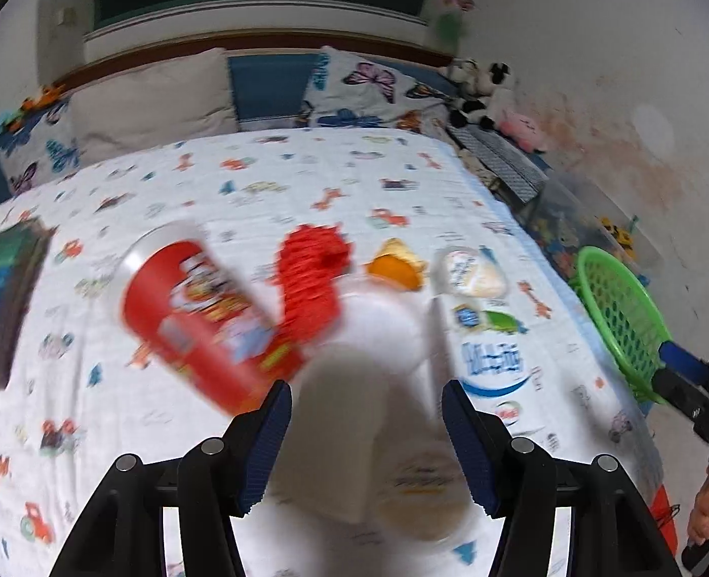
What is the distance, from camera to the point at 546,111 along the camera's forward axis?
3.144 ft

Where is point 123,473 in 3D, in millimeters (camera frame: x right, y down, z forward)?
(-62, 47, 54)

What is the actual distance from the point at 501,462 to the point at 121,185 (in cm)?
47.9

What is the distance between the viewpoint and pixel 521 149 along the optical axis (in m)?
1.031

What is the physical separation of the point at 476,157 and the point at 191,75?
1.064 metres

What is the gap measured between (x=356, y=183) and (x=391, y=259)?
6.79 inches

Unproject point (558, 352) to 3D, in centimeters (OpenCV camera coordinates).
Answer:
(20.3, 6.1, 25.8)

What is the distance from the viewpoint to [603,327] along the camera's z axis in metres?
0.272

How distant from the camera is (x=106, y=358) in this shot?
0.184m

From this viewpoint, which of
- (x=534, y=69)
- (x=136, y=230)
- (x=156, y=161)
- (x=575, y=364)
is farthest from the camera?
(x=534, y=69)

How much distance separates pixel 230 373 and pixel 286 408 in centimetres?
5.3

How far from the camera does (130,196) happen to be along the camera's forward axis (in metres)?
0.308

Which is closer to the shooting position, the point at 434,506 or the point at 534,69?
the point at 434,506

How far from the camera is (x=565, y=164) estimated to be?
954 millimetres

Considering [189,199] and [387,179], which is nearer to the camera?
[189,199]

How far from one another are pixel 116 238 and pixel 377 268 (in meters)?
0.279

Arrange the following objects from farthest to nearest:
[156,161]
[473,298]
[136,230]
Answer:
1. [156,161]
2. [136,230]
3. [473,298]

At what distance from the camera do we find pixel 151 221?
0.930 feet

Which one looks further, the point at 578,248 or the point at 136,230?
the point at 578,248

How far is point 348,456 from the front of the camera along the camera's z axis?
0.434 feet

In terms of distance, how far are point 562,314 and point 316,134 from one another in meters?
0.449

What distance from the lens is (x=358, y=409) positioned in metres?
0.147

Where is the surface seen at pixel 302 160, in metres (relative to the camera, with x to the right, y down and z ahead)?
(-0.072, -0.175, 0.401)
